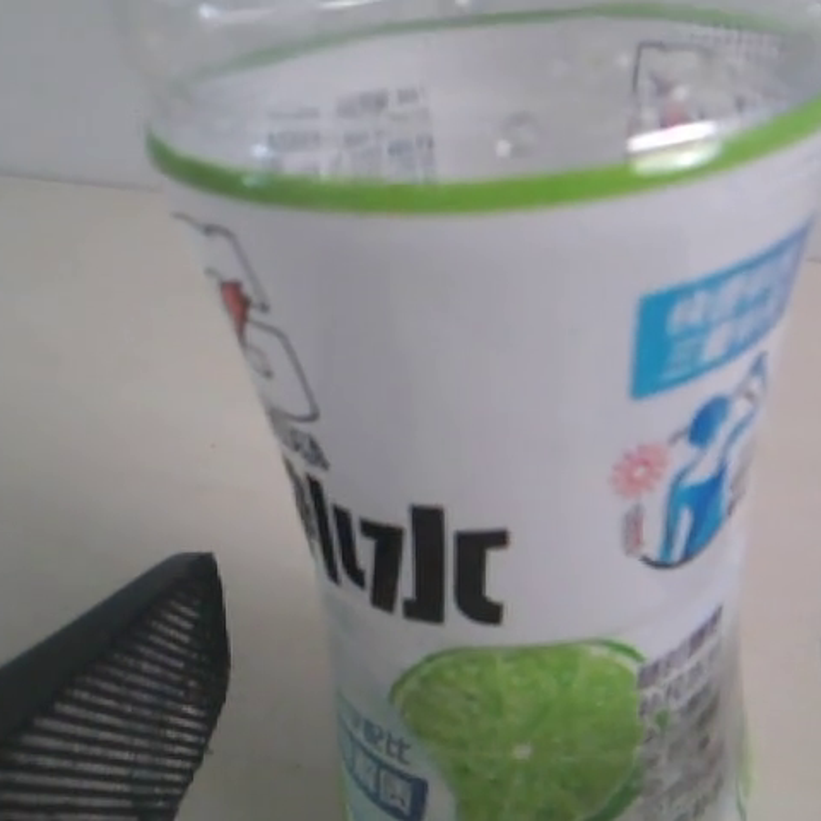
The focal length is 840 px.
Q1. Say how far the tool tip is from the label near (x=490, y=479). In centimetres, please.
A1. 4.0 centimetres

